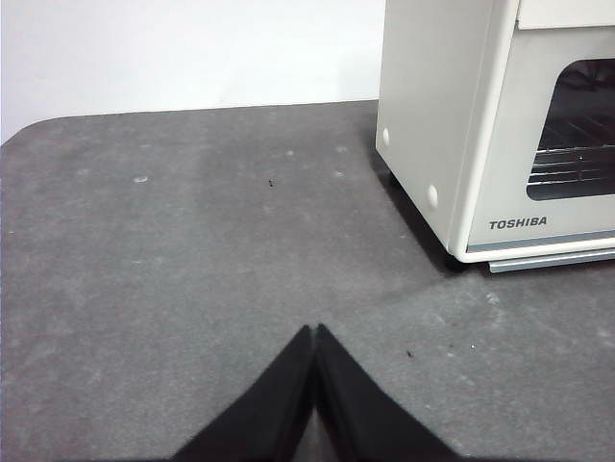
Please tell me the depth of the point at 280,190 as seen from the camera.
45.5 centimeters
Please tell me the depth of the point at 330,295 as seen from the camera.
31.7 centimeters
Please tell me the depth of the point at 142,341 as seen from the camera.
28.2 centimeters
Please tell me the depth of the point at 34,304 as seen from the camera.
31.2 centimeters
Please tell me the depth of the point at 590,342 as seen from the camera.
27.7 centimeters
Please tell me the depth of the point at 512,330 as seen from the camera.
28.6 centimeters
